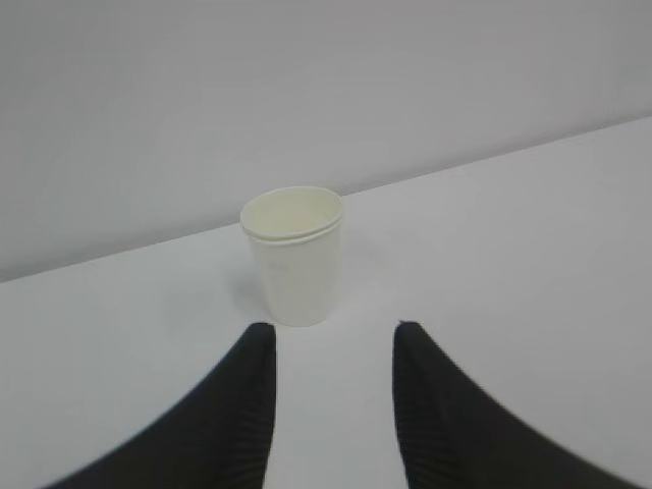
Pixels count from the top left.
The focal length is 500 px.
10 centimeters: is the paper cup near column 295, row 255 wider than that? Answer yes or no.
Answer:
No.
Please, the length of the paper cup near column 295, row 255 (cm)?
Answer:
10.3 centimeters or so.
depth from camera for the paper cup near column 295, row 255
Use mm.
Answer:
It's roughly 331 millimeters from the lens.
